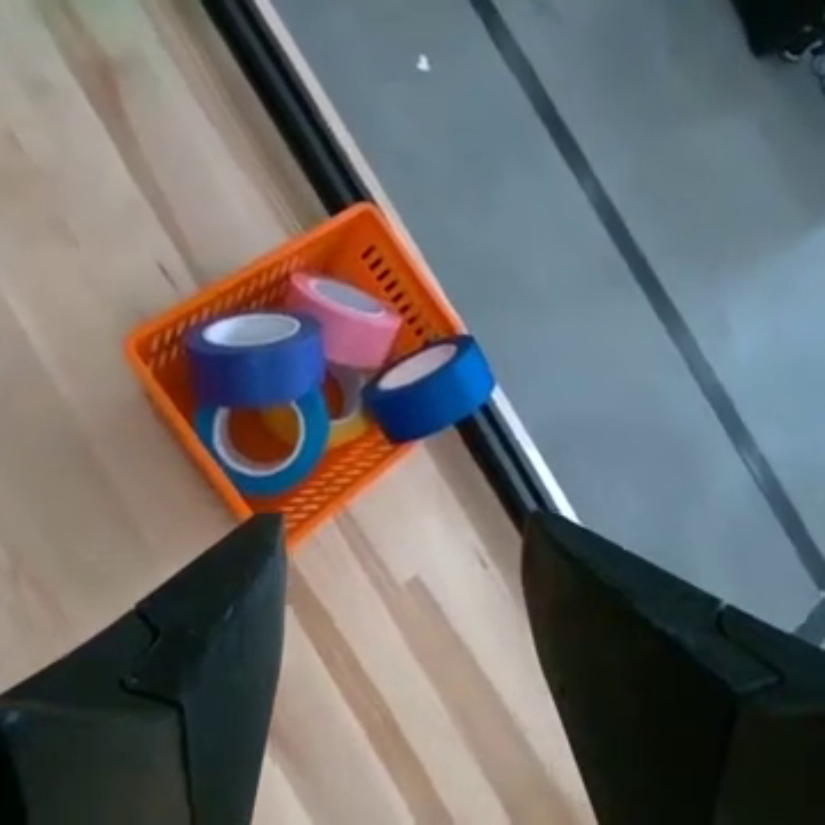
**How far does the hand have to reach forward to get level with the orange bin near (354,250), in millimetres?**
300 mm along the approach axis.

